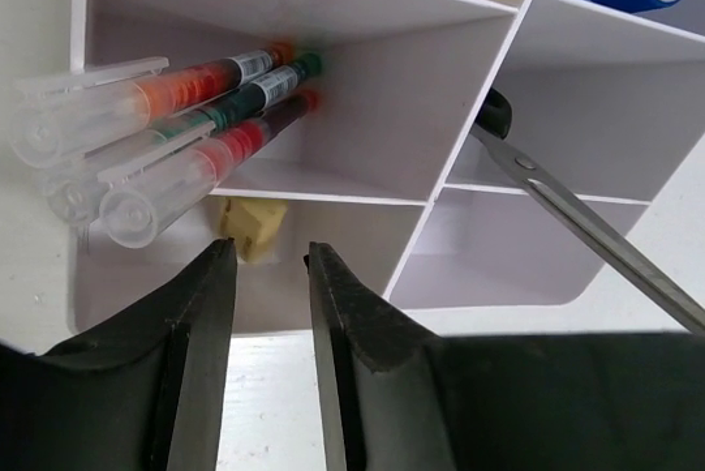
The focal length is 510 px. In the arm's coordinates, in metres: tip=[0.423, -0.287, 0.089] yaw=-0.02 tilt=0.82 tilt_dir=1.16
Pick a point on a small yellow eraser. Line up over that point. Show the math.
Small yellow eraser: at (249, 215)
Spot straight below the gripper: (216, 213)
Offset right in the picture ~ 0.006 m
Offset up in the picture ~ 0.004 m
Picture right, in the arm's axes = (cos(yaw), sin(yaw)) = (cos(-0.02), sin(-0.02)) = (1.000, -0.020)
Picture up, in the arm's axes = (-sin(yaw), cos(yaw)) = (0.020, 1.000)
Move = offset right * picture right + offset up * picture up = 0.006 * (1.000, -0.020) + 0.004 * (0.020, 1.000) = (0.006, 0.004) m
Target = tip + move = (0.423, -0.287) + (0.006, 0.004) = (0.429, -0.283) m
Distance to move = sqrt(0.006**2 + 0.004**2) = 0.007 m
Already lined up (within 0.02 m)? 0.007 < 0.02, so yes
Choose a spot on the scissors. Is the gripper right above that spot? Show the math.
Scissors: at (491, 127)
Spot straight below the gripper: (216, 213)
Offset right in the picture ~ 0.093 m
Offset up in the picture ~ 0.035 m
Picture right, in the arm's axes = (cos(yaw), sin(yaw)) = (cos(-0.02), sin(-0.02)) = (1.000, -0.020)
Picture up, in the arm's axes = (-sin(yaw), cos(yaw)) = (0.020, 1.000)
Move = offset right * picture right + offset up * picture up = 0.093 * (1.000, -0.020) + 0.035 * (0.020, 1.000) = (0.094, 0.033) m
Target = tip + move = (0.423, -0.287) + (0.094, 0.033) = (0.517, -0.254) m
Distance to move = sqrt(0.094**2 + 0.033**2) = 0.100 m
Lined up (within 0.02 m)? 0.100 >= 0.02, so no
